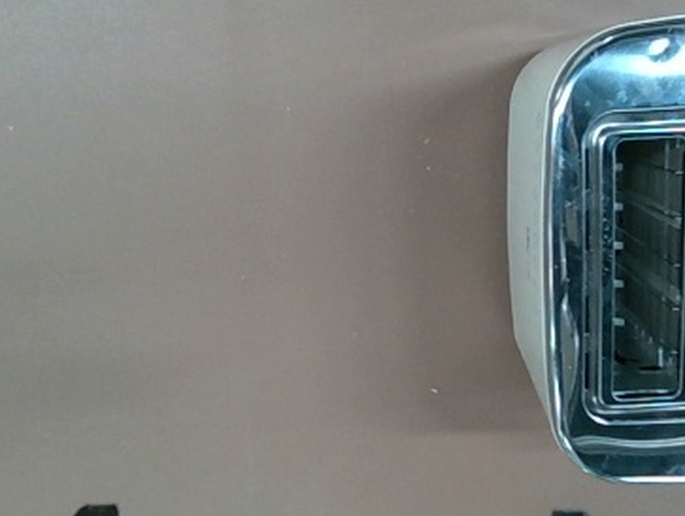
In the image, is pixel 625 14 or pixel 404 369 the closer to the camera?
pixel 625 14

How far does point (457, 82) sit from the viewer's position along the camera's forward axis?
526 mm

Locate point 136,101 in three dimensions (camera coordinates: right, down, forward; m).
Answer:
(-0.150, -0.115, 0.547)

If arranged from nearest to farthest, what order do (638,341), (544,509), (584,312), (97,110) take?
(584,312), (638,341), (97,110), (544,509)

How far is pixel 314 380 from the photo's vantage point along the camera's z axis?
0.58 m

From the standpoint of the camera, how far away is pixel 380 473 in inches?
23.51

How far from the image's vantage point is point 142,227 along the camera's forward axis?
567mm

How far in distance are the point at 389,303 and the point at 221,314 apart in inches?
5.17

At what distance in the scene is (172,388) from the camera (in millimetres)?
593

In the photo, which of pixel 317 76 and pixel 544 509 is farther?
pixel 544 509

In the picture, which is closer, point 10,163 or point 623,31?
point 623,31

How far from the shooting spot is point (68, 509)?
62.3 centimetres

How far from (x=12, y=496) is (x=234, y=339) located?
238mm

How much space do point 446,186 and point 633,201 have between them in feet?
0.50

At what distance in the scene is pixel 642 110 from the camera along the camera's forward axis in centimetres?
34.6

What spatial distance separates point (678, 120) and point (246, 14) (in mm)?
314

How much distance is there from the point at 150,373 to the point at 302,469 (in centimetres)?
14.6

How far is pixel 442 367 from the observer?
22.57 inches

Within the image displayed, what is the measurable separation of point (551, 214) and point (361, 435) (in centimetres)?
29.4

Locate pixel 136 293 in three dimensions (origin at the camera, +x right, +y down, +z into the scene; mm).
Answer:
(-159, 28, 578)

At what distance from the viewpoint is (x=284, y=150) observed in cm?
54.6

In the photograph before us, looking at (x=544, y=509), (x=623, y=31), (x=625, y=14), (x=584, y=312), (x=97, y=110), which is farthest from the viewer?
(x=544, y=509)

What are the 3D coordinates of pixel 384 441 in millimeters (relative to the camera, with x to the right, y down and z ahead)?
(34, 148, 591)
